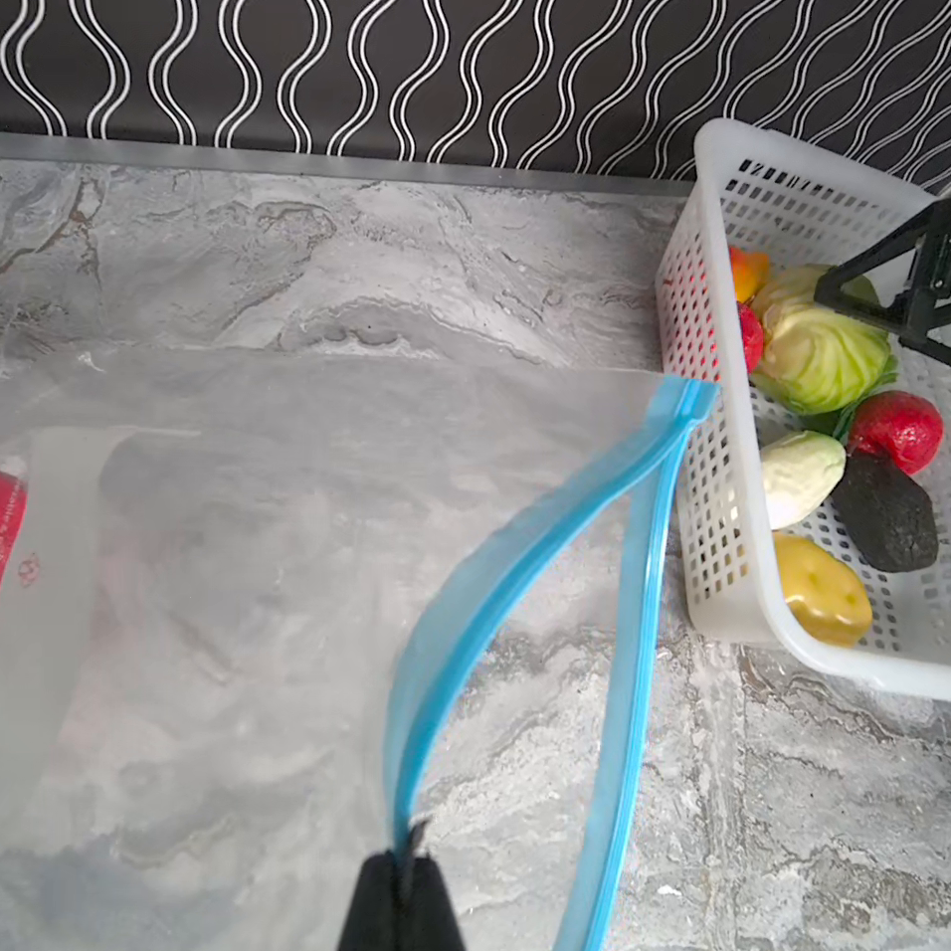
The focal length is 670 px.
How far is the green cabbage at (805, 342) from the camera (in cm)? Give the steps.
Physical span ≈ 9.7 cm
Endpoints: (759, 290), (856, 400)
Apparent span = √((856 − 759)² + (400 − 290)²) = 147 px
Distance from the camera = focal length × physical span ÷ apparent span = 670 × 9.7 ÷ 147 = 44.2 cm
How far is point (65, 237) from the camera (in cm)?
39.4
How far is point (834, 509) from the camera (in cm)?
49.9
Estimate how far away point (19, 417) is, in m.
0.351
